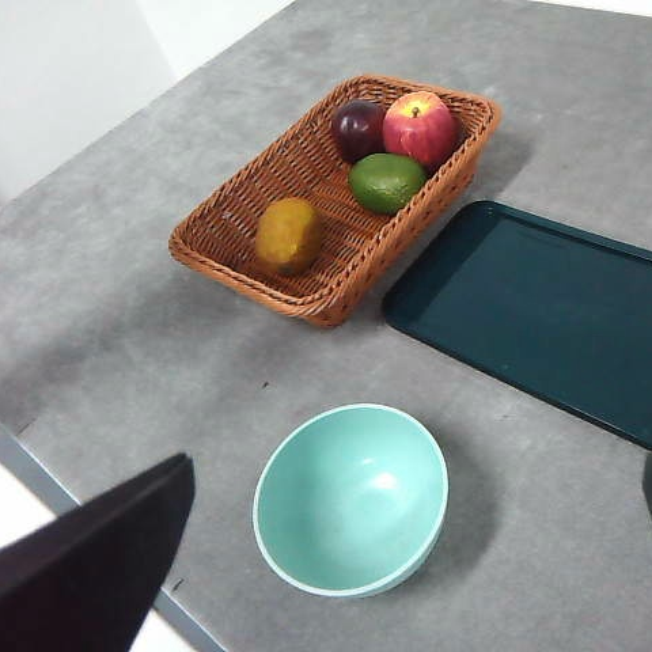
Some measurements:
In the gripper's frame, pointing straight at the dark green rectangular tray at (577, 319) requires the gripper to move down.
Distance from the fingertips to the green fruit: 447 mm.
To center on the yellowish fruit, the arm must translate left.
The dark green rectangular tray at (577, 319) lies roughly 377 mm from the fingertips.
